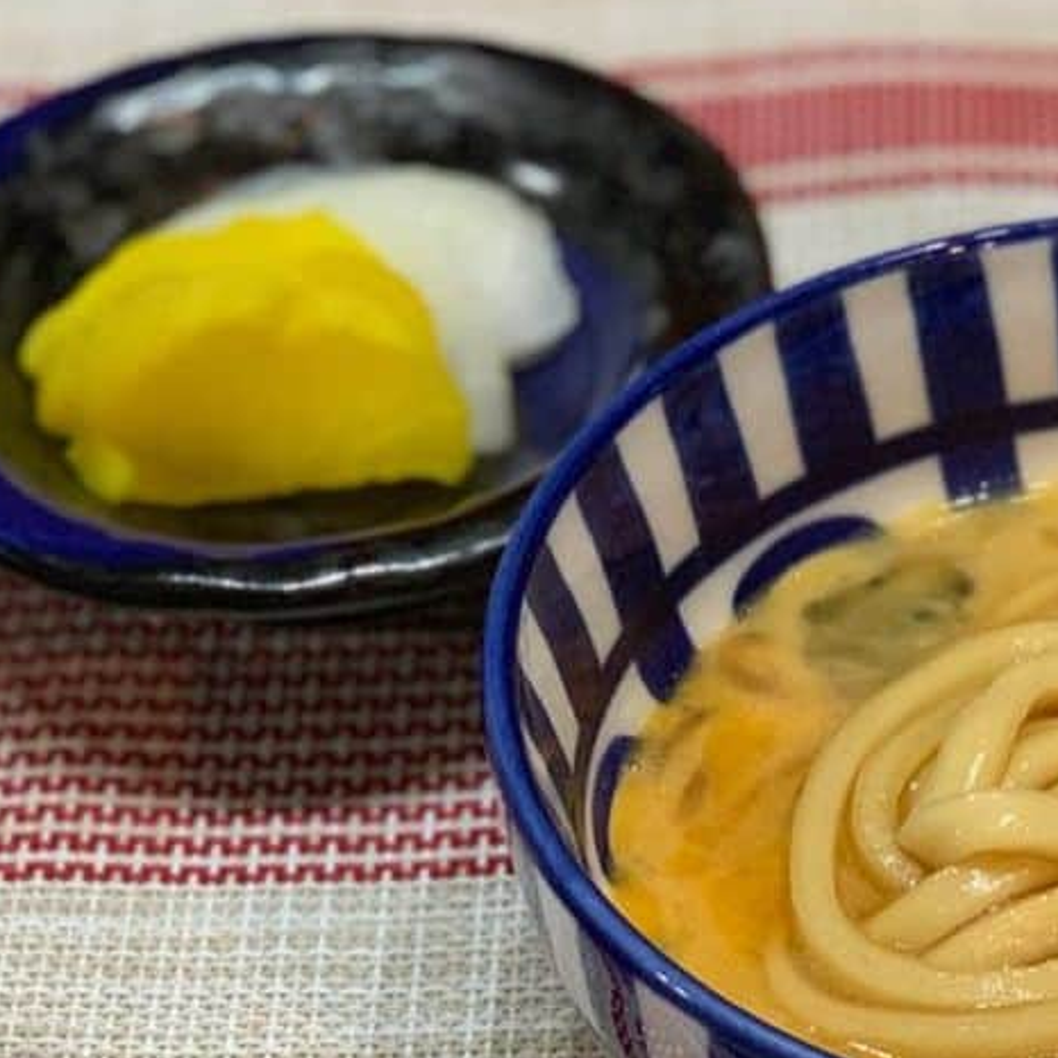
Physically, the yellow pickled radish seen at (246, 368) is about 5.4 cm in length.
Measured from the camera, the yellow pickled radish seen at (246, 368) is 56.3 cm away.
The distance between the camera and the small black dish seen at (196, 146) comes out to 62.3 cm.
